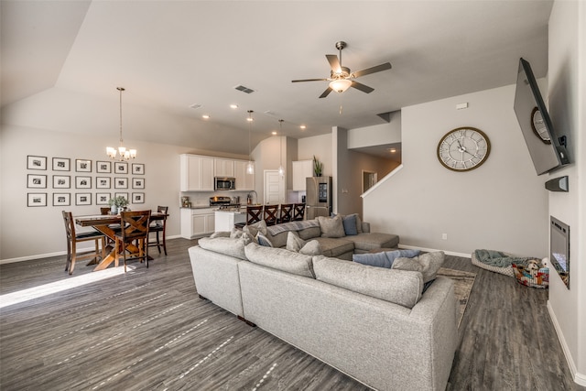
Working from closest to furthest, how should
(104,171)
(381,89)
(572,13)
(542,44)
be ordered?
(572,13) → (542,44) → (381,89) → (104,171)

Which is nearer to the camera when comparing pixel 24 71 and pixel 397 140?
pixel 24 71

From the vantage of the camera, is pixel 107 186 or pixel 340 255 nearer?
pixel 340 255

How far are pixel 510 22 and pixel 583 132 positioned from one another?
1.75 m

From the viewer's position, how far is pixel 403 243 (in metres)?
5.64

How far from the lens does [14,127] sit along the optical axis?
186 inches

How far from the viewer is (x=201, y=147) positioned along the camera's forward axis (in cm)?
754

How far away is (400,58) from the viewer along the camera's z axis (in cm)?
349

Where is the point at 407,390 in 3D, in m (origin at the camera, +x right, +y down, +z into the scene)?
(0.66, 1.12, 1.44)

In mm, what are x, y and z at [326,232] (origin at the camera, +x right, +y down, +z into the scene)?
(603, 660, 4496)

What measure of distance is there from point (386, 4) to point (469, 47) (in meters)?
1.57

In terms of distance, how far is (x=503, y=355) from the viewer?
2.02 meters

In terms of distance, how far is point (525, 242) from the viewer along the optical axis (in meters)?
4.31

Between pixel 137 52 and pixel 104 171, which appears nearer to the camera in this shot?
pixel 137 52

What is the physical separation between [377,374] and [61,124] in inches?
270

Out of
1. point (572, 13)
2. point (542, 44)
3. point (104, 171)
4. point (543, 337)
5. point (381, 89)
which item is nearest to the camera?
point (572, 13)

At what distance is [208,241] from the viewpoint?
2904mm

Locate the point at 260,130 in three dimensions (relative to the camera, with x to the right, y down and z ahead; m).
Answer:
(-1.01, -2.02, 7.73)

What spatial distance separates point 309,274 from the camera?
196 cm

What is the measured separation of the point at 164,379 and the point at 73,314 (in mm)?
1780

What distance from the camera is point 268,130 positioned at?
7734 millimetres

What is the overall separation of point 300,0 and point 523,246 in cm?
517

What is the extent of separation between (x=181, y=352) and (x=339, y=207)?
587 cm
